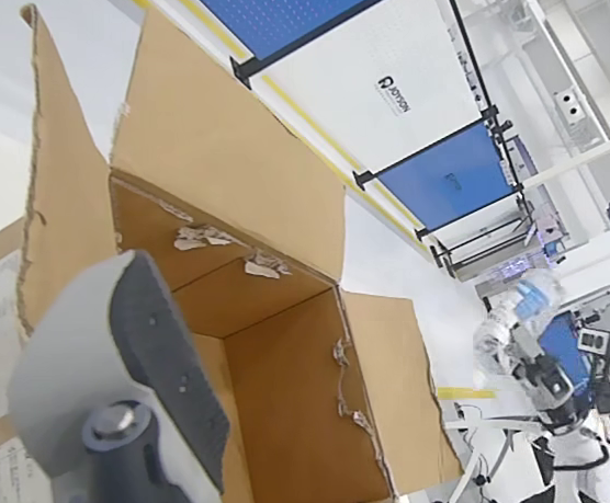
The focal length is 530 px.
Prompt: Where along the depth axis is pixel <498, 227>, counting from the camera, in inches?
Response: About 206.8 in.

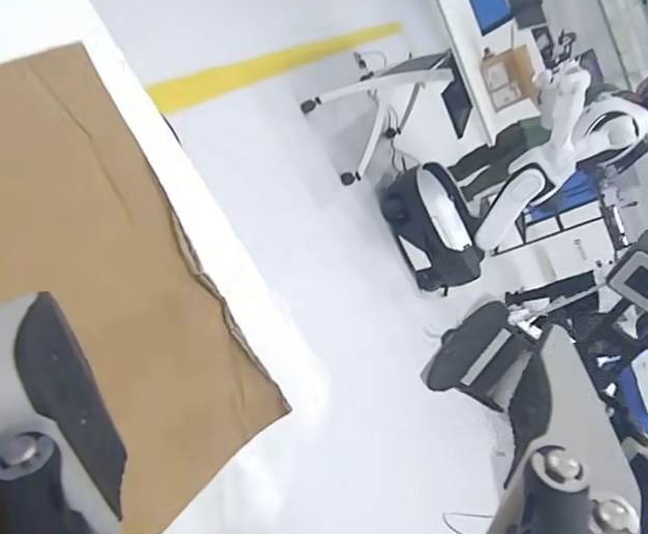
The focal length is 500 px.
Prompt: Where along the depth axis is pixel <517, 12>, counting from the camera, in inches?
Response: About 160.9 in.

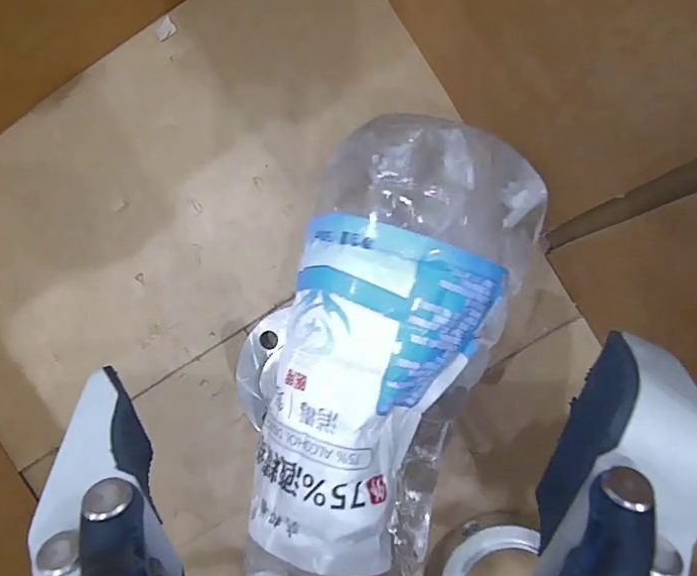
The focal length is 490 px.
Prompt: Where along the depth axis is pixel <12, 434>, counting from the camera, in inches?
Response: About 7.8 in.

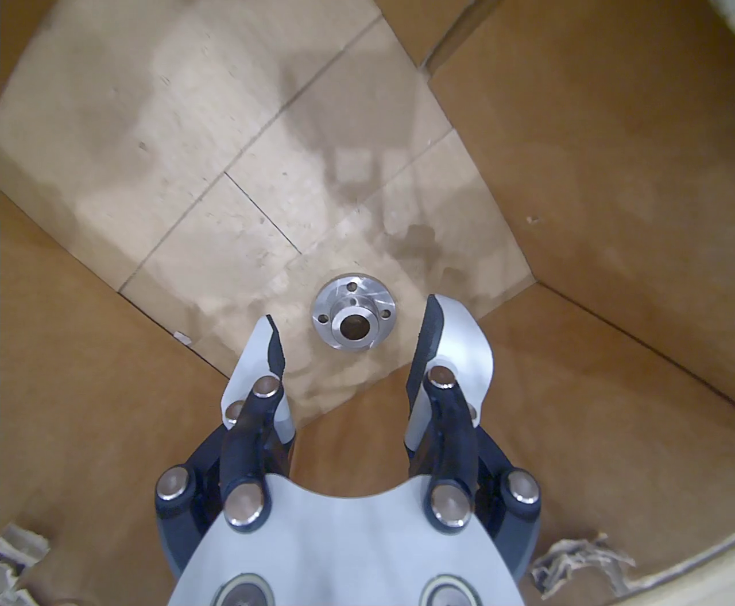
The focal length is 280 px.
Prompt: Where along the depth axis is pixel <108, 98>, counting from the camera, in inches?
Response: About 5.4 in.

